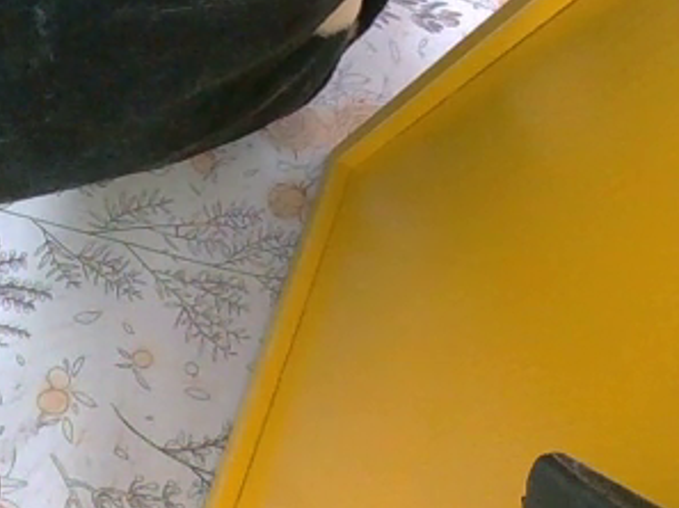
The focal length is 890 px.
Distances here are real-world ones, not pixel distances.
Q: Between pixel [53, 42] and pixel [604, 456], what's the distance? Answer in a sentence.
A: Between pixel [53, 42] and pixel [604, 456], the distance is 16cm.
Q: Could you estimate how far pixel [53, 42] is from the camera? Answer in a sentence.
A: Pixel [53, 42] appears at a camera distance of 22cm.
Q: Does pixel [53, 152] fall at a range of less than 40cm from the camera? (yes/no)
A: Yes
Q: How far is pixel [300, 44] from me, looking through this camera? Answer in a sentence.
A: Relative to the camera, pixel [300, 44] sits at a depth of 32cm.
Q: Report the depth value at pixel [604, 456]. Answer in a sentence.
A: Relative to the camera, pixel [604, 456] sits at a depth of 18cm.
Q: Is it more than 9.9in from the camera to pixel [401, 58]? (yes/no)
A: Yes
